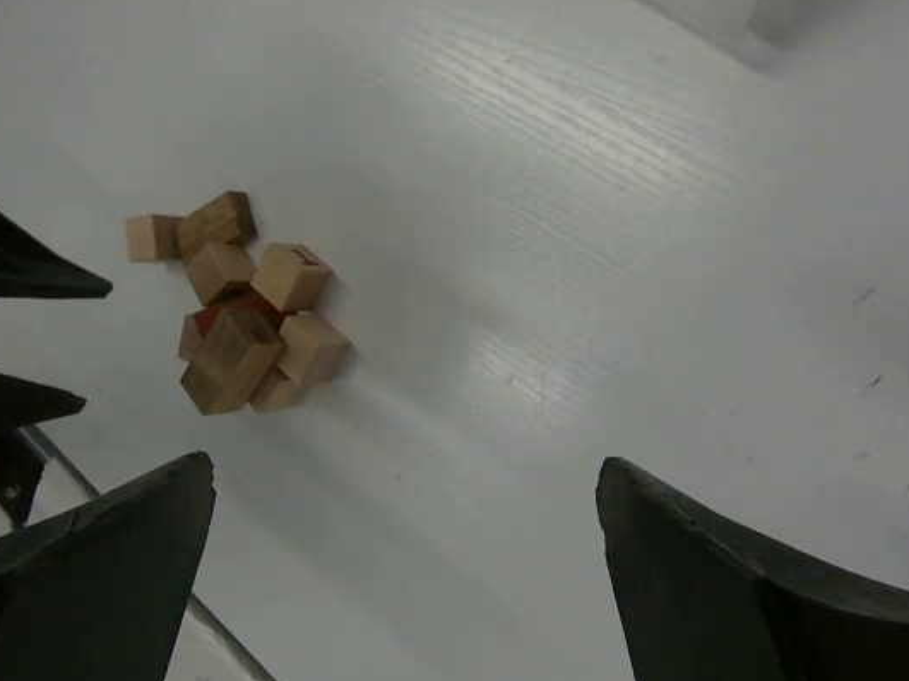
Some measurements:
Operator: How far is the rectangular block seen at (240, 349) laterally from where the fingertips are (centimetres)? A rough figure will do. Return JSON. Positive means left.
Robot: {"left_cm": 10}
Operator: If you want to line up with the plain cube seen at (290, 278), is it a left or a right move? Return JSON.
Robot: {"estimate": "left"}
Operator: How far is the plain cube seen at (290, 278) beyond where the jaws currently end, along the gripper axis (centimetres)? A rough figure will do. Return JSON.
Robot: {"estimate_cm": 21}
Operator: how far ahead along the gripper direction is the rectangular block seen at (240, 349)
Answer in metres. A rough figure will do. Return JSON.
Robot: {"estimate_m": 0.17}
